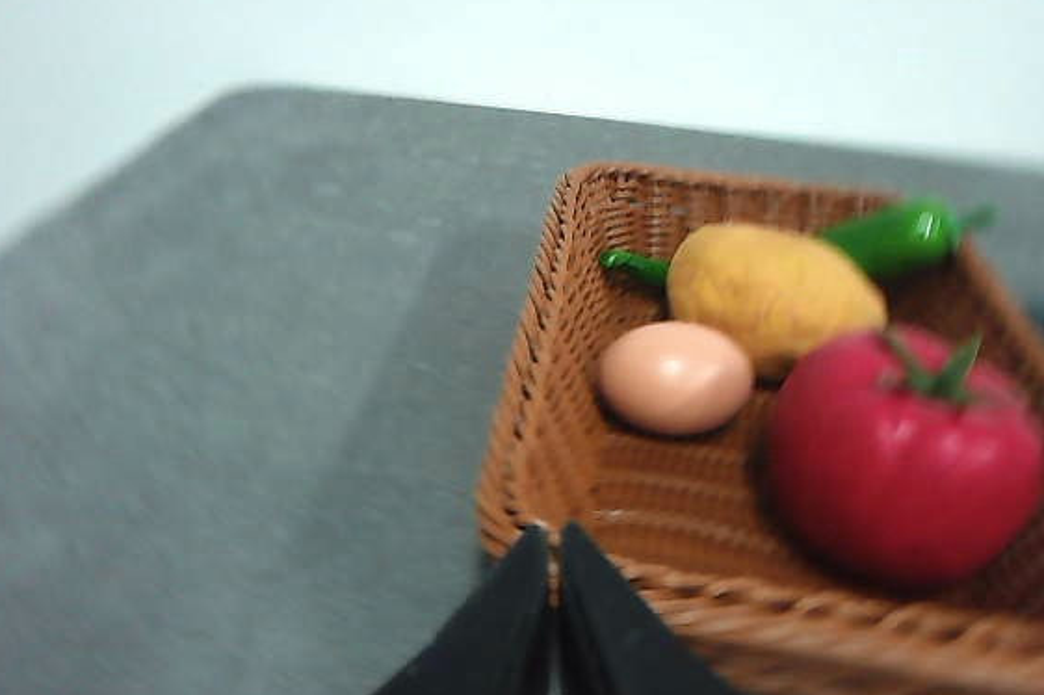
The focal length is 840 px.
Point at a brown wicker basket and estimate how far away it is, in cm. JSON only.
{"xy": [1037, 634], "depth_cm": 19.9}
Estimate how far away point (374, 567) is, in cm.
27.4
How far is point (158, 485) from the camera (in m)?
0.297
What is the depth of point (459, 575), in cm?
27.5
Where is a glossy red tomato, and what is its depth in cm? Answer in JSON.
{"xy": [909, 485], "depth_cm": 24.0}
